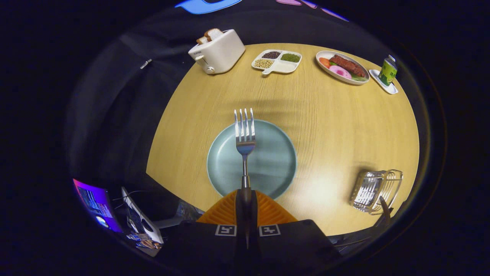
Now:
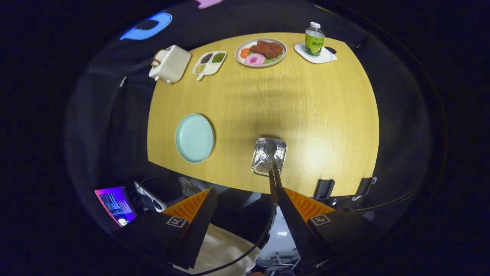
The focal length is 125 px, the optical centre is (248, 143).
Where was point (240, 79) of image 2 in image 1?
[329, 89]
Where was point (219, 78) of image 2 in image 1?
[296, 81]
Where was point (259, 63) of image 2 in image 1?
[347, 77]
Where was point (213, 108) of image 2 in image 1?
[293, 117]
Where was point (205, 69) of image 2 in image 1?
[274, 66]
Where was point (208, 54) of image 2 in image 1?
[272, 51]
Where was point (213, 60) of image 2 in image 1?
[282, 59]
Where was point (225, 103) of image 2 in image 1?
[313, 114]
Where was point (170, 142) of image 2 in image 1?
[191, 158]
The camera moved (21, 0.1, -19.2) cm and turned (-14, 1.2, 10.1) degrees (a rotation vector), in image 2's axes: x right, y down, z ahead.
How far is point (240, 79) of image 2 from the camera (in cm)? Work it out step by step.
Same point in image 1: (329, 89)
Lens distortion: too large to triangulate
Depth by eye ≈ 40.8 cm
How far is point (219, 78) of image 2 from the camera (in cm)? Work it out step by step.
Same point in image 1: (296, 81)
Lens distortion: too large to triangulate
Depth by eye ≈ 43.6 cm
